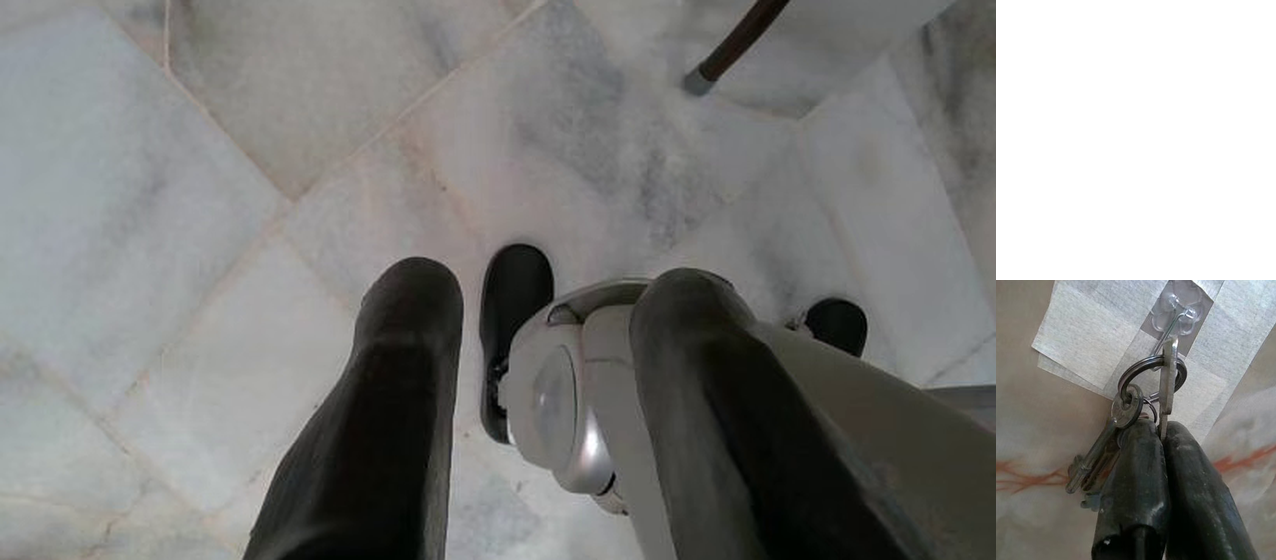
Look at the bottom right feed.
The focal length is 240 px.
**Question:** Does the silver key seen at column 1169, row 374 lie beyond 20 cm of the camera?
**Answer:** Nope

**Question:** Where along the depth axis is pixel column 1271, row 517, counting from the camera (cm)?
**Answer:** 19.6 cm

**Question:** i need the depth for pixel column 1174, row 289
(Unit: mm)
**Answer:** 96 mm

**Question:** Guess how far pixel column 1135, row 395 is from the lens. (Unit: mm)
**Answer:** 105 mm

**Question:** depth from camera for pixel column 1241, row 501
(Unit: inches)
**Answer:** 6.9 in

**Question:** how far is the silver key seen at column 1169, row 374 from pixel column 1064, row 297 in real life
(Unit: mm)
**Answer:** 51 mm

